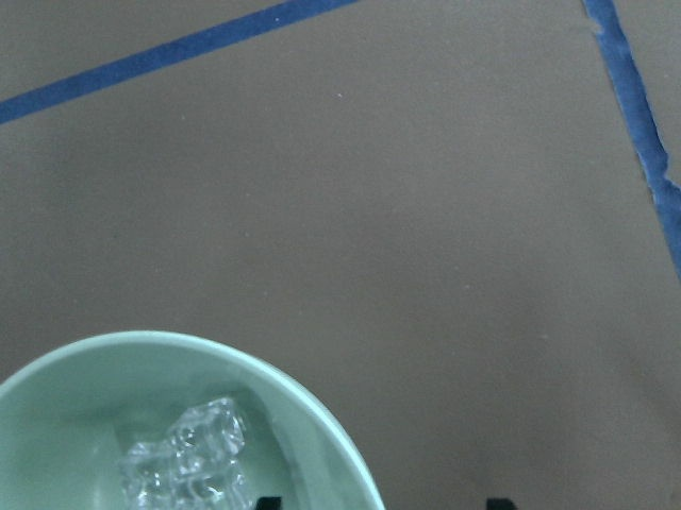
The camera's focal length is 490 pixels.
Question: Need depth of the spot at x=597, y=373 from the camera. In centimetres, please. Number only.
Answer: 16.5

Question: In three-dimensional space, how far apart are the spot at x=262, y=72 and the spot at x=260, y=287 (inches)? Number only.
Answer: 3.3

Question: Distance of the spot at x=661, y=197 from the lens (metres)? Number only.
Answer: 0.167

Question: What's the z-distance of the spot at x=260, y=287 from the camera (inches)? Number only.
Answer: 7.3

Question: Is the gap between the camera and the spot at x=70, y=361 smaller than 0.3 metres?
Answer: yes

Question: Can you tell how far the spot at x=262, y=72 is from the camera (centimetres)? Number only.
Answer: 19.5

